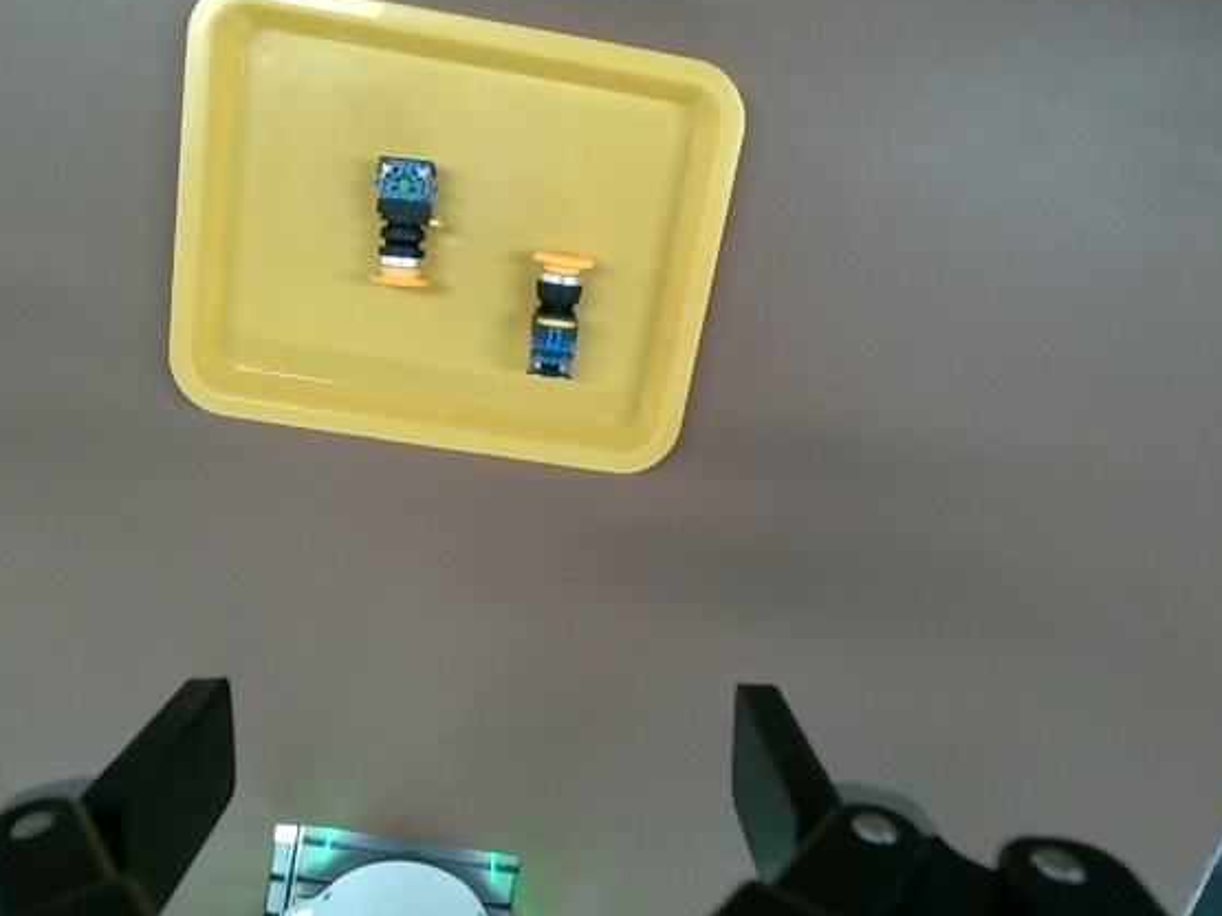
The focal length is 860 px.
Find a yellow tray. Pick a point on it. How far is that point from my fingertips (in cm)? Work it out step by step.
Where the fingertips would meet: pixel (493, 705), depth ≈ 16.4 cm
Yellow tray: pixel (571, 144), depth ≈ 54.2 cm
Forward = object depth - fingertip depth = 54.2 - 16.4 = 37.8 cm
Right of the fingertips ≈ 2.5 cm
Down from the fingertips ≈ -22.0 cm
Distance = √(forward² + right² + down²) = √(37.8² + 2.5² + (-22.0)²) = 43.8 cm
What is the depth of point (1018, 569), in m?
0.633
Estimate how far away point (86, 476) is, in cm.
58.9
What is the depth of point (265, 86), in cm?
52.6
